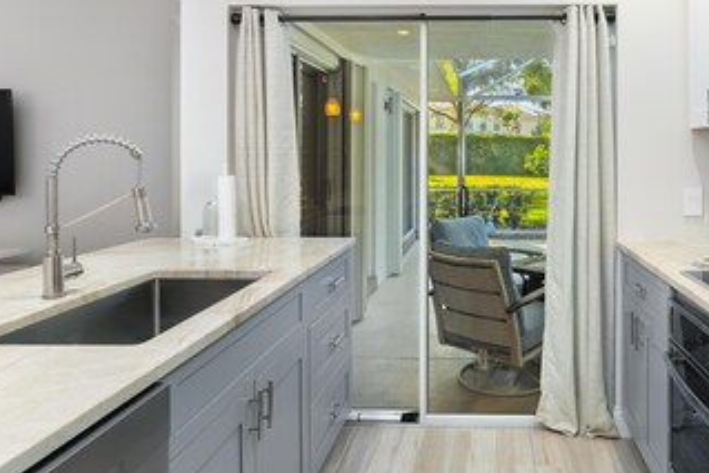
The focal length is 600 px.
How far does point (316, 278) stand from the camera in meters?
2.45

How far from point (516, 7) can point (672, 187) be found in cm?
116

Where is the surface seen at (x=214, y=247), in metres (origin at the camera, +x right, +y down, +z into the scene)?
(-0.57, 0.03, 2.83)

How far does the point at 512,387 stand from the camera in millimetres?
3180

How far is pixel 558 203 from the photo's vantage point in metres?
2.76

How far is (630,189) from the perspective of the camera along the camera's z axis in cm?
268

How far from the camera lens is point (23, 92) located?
4475 mm

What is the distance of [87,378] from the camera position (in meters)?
1.24

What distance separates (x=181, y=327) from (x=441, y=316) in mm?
1808

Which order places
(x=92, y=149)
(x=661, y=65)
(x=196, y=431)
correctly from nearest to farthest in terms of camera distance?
(x=196, y=431), (x=661, y=65), (x=92, y=149)

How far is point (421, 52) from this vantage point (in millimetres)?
2931

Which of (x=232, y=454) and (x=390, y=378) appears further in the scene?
(x=390, y=378)

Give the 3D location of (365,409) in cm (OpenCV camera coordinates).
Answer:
(10, 86, 325)

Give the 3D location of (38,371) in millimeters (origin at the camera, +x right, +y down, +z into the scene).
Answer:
(-545, 230, 1289)

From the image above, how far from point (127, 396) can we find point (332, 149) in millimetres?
2314

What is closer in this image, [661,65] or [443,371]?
[661,65]

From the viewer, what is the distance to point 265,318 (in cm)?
193

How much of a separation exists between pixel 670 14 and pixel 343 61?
170 cm

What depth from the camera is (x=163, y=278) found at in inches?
91.3

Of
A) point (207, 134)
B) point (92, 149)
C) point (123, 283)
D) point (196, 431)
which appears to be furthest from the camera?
point (92, 149)

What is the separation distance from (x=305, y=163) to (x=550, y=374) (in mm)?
1655

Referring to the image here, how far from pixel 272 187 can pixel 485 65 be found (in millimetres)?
1230

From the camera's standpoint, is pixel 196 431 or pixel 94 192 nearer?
pixel 196 431
